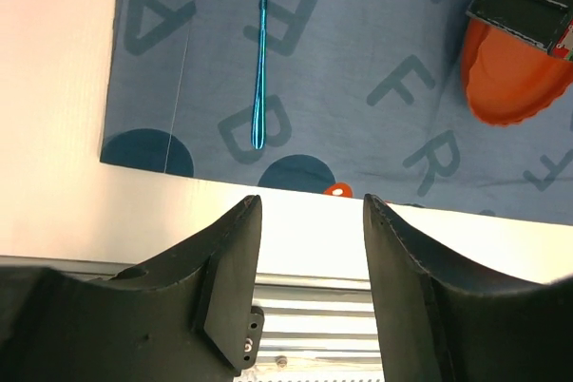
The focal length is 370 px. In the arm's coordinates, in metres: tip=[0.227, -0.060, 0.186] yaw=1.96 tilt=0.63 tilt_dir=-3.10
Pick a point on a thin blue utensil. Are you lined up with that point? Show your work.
Thin blue utensil: at (258, 120)
Spot straight below the gripper: (263, 122)
Error right in the image ≈ -0.004 m
Error up in the image ≈ 0.002 m
Image right, in the arm's axes = (cos(yaw), sin(yaw)) = (cos(1.96), sin(1.96)) = (-0.379, 0.925)
Image up, in the arm's axes = (-sin(yaw), cos(yaw)) = (-0.925, -0.379)
Move = error right × image right + error up × image up = -0.004 × (-0.379, 0.925) + 0.002 × (-0.925, -0.379) = (0.000, -0.004) m
Target = tip + move = (0.227, -0.060) + (0.000, -0.004) = (0.227, -0.064) m
Length of the move = √(0.000² + (-0.004)²) = 0.004 m
Lined up (within 0.02 m)? 0.004 < 0.02, so yes
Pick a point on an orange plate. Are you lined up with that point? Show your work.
Orange plate: at (511, 80)
Spot straight below the gripper: (263, 122)
Error right in the image ≈ 0.230 m
Error up in the image ≈ 0.029 m
Image right, in the arm's axes = (cos(yaw), sin(yaw)) = (cos(1.96), sin(1.96)) = (-0.379, 0.925)
Image up, in the arm's axes = (-sin(yaw), cos(yaw)) = (-0.925, -0.379)
Move = error right × image right + error up × image up = 0.230 × (-0.379, 0.925) + 0.029 × (-0.925, -0.379) = (-0.114, 0.202) m
Target = tip + move = (0.227, -0.060) + (-0.114, 0.202) = (0.113, 0.142) m
Length of the move = √((-0.114)² + 0.202²) = 0.232 m
Lined up (within 0.02 m)? 0.232 ≥ 0.02, so no
